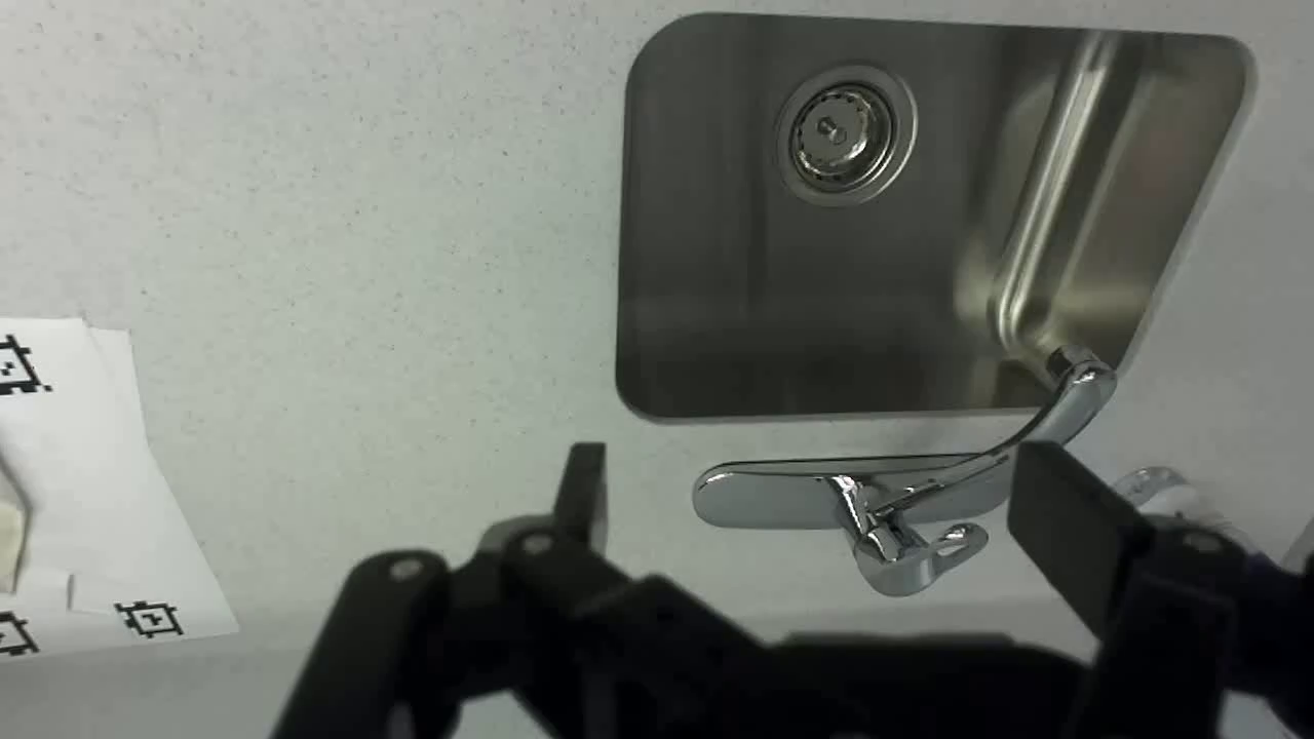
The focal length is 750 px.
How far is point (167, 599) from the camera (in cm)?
57.3
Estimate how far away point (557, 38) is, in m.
0.387
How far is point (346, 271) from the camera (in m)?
0.445
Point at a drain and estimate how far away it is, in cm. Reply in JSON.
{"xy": [846, 134], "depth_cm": 60.2}
